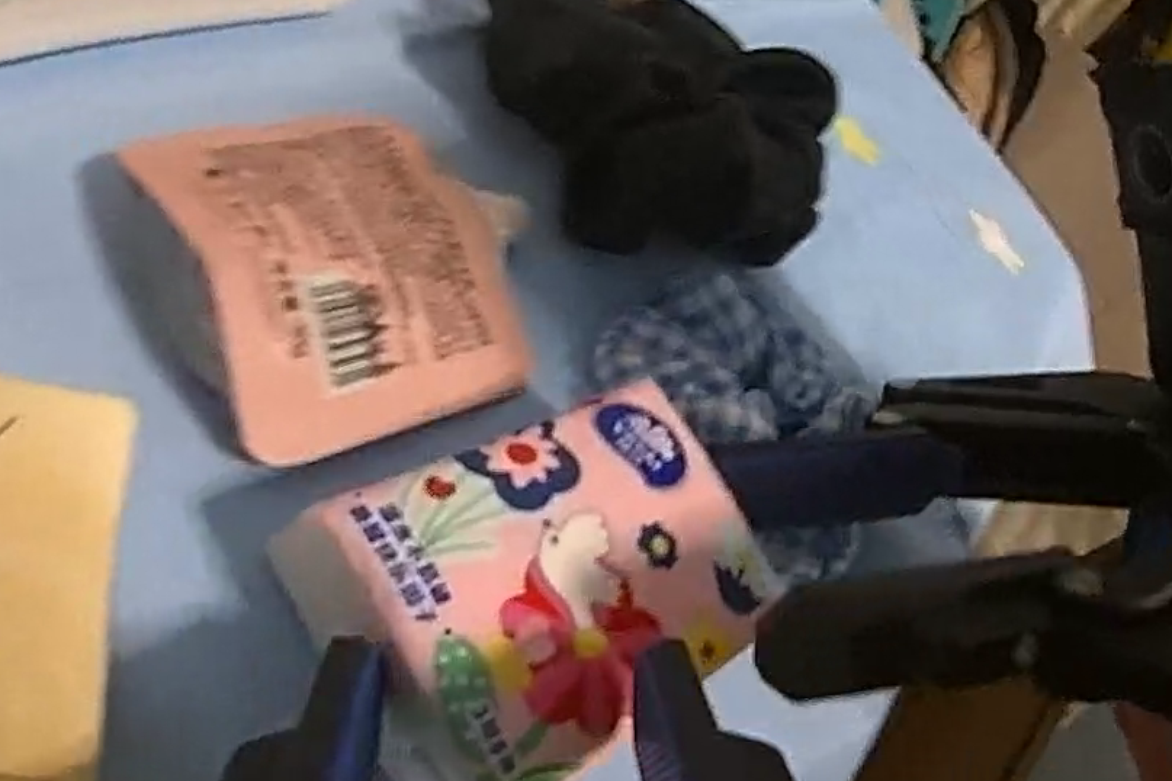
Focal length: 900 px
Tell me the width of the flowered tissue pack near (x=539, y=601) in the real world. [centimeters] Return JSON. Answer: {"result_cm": 5.0}
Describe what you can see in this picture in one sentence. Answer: On a light blue surface, gripper jaws are around a pink flowered packet, with a salmon-pink card or packet bearing a barcode, a bunched black fabric item, a blue checked fabric item and something yellow nearby.
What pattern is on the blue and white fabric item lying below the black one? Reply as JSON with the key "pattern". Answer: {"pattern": "checked"}
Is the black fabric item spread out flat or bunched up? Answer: The black fabric item is bunched up.
